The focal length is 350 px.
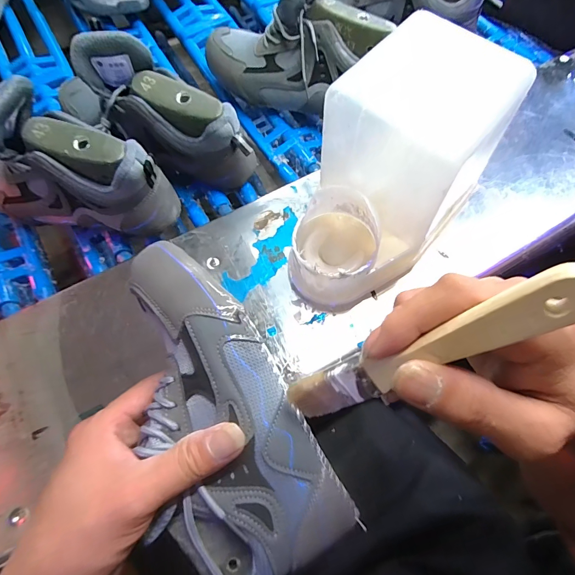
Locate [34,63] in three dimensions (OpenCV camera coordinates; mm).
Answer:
(-401, -354, 634)

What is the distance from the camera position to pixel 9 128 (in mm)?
395

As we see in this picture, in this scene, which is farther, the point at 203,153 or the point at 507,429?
the point at 203,153

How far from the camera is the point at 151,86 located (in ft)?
1.389

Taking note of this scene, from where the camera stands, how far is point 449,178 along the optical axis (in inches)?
11.13

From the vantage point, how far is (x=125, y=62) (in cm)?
42.8

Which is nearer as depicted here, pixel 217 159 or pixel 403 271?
pixel 403 271

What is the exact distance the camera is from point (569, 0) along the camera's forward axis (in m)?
0.548

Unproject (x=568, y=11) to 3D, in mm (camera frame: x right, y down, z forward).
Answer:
(449, -437, 557)

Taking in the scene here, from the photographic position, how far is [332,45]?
46.9cm

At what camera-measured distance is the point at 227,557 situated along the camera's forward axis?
0.221 m

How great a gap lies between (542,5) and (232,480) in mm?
826

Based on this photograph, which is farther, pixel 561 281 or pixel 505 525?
pixel 505 525

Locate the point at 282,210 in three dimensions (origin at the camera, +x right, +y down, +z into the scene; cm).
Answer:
(-0.3, -9.3, 44.9)

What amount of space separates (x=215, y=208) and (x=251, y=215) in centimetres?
7.1

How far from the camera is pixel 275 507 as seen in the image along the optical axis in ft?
0.704

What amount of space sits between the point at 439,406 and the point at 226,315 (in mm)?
140

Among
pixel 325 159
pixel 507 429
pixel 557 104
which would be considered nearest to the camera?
pixel 507 429

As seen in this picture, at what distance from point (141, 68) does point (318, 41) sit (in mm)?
217

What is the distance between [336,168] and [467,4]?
0.382 m

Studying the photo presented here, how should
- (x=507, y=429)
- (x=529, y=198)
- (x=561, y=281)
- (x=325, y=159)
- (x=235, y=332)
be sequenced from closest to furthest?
1. (x=561, y=281)
2. (x=507, y=429)
3. (x=235, y=332)
4. (x=325, y=159)
5. (x=529, y=198)

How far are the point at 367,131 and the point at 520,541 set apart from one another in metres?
0.485

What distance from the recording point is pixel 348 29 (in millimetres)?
457
